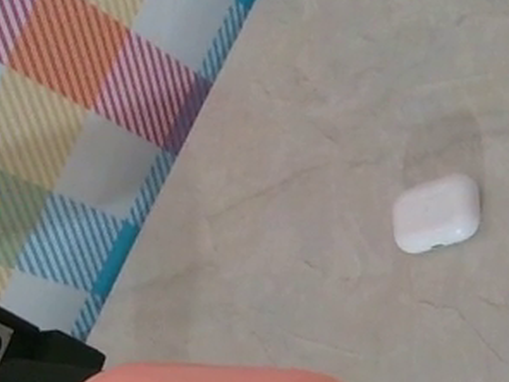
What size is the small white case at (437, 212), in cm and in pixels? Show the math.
Real size ≈ 5.5 cm
Edges: (395, 224), (478, 202)
Size in the image = √((478 - 395)² + (224 - 202)²) = 86 px
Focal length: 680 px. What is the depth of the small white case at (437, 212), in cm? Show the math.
Depth = focal length · real size / size in the image = 680 · 5.5 / 86 = 43.5 cm
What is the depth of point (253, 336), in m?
0.529
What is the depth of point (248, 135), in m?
0.604
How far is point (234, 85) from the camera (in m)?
0.639
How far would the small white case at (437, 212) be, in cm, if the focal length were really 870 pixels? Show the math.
Depth = focal length · real size / size in the image = 870 · 5.5 / 86 = 55.6 cm
